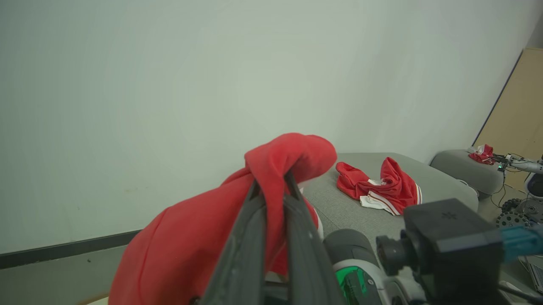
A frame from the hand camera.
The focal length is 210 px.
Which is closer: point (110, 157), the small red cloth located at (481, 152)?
point (110, 157)
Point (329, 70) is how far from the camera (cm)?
77.2
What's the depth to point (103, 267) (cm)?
55.9
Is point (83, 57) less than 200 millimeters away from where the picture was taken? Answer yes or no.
no
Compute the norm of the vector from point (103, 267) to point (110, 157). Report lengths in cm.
32.1
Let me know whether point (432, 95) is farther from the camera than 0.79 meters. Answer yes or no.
yes
